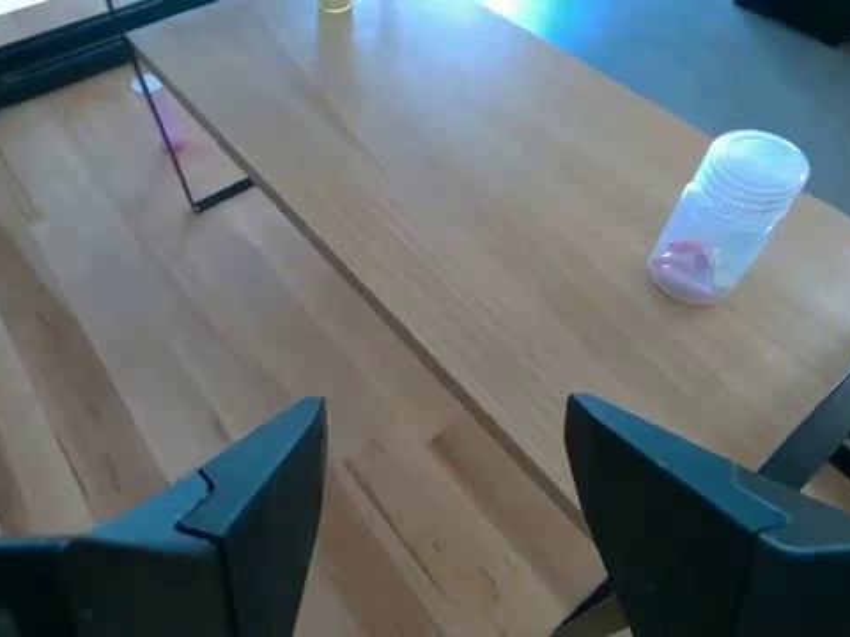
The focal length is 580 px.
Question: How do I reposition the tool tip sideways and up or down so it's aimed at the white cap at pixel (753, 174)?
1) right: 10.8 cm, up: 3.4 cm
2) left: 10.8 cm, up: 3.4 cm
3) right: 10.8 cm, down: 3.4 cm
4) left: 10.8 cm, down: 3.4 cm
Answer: 1)

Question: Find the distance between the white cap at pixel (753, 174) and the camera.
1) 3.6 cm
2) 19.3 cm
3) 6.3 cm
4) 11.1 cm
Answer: 2)

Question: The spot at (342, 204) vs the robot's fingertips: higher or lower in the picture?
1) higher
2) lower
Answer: 1)

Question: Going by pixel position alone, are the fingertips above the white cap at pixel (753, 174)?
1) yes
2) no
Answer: 2)

